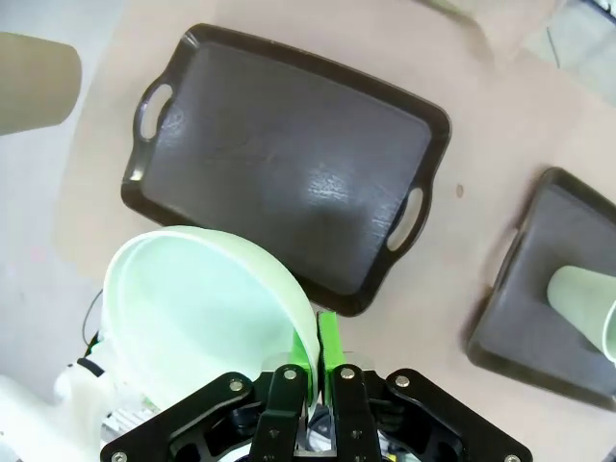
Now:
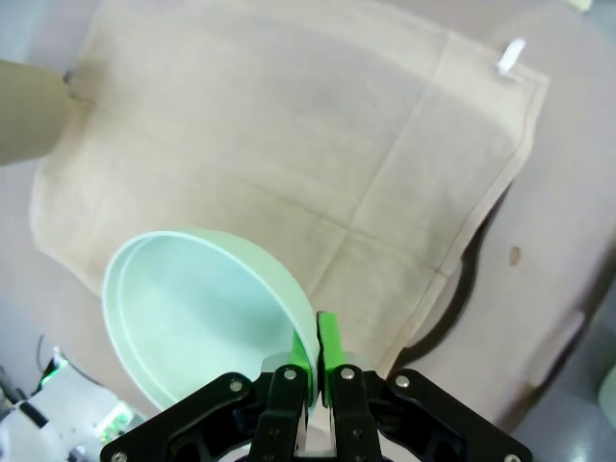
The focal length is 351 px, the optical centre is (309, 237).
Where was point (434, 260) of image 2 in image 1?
[406, 193]
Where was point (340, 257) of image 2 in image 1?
[348, 195]
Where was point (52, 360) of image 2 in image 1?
[97, 333]
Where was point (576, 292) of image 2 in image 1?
[508, 214]
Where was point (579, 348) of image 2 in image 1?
[521, 255]
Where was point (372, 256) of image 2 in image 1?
[367, 193]
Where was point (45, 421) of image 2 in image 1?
[102, 371]
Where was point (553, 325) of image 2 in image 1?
[496, 238]
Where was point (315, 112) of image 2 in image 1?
[327, 109]
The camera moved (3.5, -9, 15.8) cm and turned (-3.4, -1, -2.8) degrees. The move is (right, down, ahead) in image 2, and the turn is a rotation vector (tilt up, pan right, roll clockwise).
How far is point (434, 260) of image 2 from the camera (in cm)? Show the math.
Same point in image 1: (406, 193)
Lens distortion: small
Without the rotation = (406, 193) rotated by (3.4, 1, 2.8) degrees = (416, 176)
Parallax in y = 176 − 260 = -84 px
Pixels from centre = 176 − 237 = -61 px
Depth = (focal length × move down − pixels from centre × move ahead) / parallax = (351 × (-9) − (-61) × 15.8) / (-84) = (-3159 − (-963.8)) / (-84) = -2195.2 / (-84) = 26.1 cm
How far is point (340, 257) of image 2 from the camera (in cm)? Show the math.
Same point in image 1: (348, 195)
Lens distortion: small
Without the rotation = (348, 195) rotated by (3.4, 1, 2.8) degrees = (357, 176)
Parallax in y = 176 − 257 = -81 px
Pixels from centre = 176 − 237 = -61 px
Depth = (focal length × move down − pixels from centre × move ahead) / parallax = (351 × (-9) − (-61) × 15.8) / (-81) = (-3159 − (-963.8)) / (-81) = -2195.2 / (-81) = 27.1 cm
